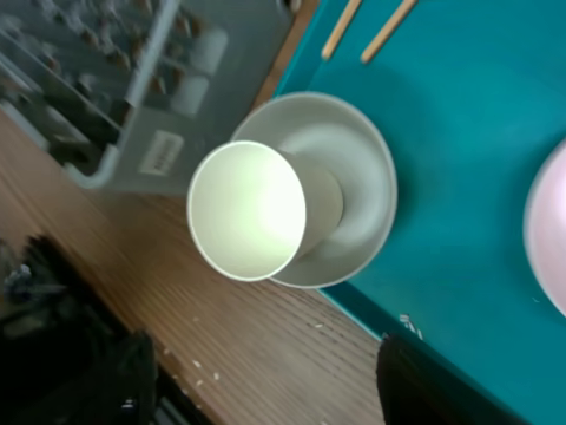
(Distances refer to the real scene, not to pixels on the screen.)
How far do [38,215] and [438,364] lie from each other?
0.457 metres

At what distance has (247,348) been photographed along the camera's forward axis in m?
0.324

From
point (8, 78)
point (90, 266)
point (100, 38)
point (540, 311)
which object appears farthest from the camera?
point (90, 266)

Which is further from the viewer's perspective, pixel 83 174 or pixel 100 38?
pixel 100 38

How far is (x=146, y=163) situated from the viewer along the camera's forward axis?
10.16 inches

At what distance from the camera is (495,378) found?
237mm

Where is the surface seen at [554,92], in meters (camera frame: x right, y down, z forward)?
(0.150, -0.066, 0.216)

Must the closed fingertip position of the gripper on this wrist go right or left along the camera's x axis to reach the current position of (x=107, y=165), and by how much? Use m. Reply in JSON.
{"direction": "left", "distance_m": 0.108}

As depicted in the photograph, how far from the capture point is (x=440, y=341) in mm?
251

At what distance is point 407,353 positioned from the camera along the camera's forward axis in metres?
0.080

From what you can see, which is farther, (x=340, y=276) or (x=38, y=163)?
(x=38, y=163)

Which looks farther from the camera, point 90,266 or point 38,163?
point 38,163

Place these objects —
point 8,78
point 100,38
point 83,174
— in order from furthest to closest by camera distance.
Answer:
point 100,38, point 8,78, point 83,174

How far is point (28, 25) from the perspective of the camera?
0.409 meters

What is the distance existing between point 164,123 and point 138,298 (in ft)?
0.674

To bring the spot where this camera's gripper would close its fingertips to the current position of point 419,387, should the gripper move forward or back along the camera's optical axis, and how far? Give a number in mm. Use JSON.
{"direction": "back", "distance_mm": 23}

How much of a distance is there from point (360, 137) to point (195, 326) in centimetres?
22.5

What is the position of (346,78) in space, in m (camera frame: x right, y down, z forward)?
(0.044, -0.093, 0.269)

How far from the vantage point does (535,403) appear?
9.02 inches

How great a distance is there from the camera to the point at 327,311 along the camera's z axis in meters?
0.289

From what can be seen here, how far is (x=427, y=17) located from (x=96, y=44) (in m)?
0.303

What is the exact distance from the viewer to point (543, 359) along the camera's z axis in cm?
22.6

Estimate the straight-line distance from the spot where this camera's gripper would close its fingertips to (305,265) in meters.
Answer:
0.167

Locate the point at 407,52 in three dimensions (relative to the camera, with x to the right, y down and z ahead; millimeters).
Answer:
(80, -103, 249)

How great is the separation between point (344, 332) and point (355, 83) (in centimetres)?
17.8

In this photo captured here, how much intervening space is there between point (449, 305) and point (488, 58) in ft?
0.496

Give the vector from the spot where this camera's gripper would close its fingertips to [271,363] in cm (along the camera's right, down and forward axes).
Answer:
(-0.5, 8.9, 21.9)
